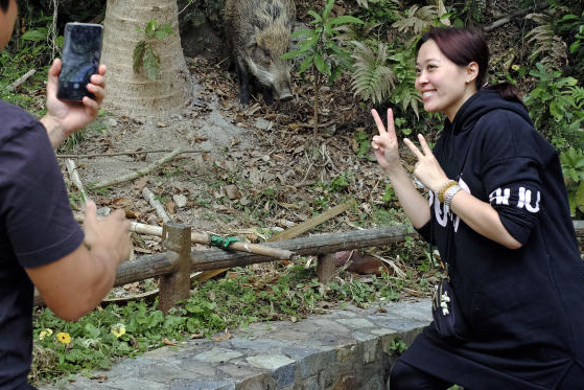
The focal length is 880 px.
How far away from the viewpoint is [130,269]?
4.43m

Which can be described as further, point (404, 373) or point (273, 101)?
point (273, 101)

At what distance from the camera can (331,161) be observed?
750 cm

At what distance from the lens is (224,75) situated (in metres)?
8.26

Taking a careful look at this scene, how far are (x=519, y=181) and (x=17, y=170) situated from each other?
7.07 ft

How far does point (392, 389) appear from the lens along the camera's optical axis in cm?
394

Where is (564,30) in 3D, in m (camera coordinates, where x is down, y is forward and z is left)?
(-1.72, 9.45, -2.85)

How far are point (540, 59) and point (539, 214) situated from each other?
6039 millimetres

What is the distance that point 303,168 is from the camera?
736 cm

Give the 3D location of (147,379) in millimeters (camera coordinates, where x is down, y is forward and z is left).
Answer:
(856, 4060, 671)

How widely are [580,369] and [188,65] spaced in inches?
219

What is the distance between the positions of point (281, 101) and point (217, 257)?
3250 mm

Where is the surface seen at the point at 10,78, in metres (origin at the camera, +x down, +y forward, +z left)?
(-0.99, 7.27, 2.39)

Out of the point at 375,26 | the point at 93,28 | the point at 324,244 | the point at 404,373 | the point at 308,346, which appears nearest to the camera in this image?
the point at 93,28

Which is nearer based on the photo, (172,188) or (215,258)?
(215,258)

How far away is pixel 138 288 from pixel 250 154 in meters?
2.49

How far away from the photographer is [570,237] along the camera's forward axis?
3.59 m

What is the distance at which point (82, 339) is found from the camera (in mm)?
4321

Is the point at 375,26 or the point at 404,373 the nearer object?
the point at 404,373

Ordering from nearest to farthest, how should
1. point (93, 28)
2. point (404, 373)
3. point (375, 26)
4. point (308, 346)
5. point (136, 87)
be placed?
point (93, 28) < point (404, 373) < point (308, 346) < point (136, 87) < point (375, 26)

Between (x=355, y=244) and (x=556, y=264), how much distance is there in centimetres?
249

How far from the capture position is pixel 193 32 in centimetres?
864

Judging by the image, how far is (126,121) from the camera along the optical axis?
7098mm
